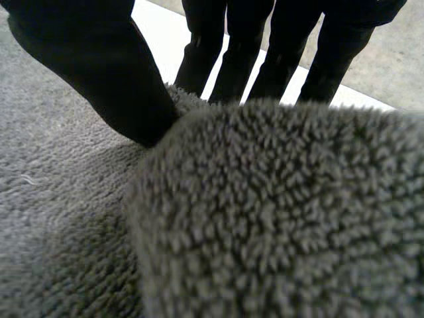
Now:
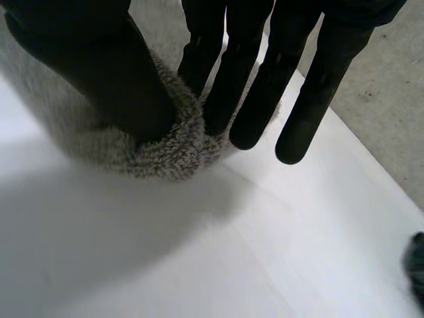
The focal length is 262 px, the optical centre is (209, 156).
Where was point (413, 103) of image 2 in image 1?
[408, 27]
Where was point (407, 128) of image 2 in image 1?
[413, 58]
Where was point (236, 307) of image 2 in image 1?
out of view
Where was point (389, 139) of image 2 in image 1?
[398, 78]
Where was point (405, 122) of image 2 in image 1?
[408, 51]
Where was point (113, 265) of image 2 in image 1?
out of view
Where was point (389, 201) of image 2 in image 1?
out of view
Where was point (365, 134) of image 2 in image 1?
[367, 84]
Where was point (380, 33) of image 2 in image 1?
out of view
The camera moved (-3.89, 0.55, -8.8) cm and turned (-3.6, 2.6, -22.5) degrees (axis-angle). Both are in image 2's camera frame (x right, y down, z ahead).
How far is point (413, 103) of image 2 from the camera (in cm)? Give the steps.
In image 1: (408, 27)
Lens distortion: small
With the camera's turn undone = (408, 27) rotated by (3.6, -2.6, 22.5) degrees = (431, 95)
Shift in x = 431 - 413 = 18 px
Pixels from centre = 431 - 209 = 222 px
Depth = (focal length * move right - pixels from centre * move ahead) / shift = (262 * (-3.89) - 222 * (-8.8)) / 18 = (-1019.18 - (-1953.6)) / 18 = 934.42 / 18 = 51.9 cm
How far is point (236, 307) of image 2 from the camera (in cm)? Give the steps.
In image 1: out of view, so can't triangulate
Depth: about 13.1 cm
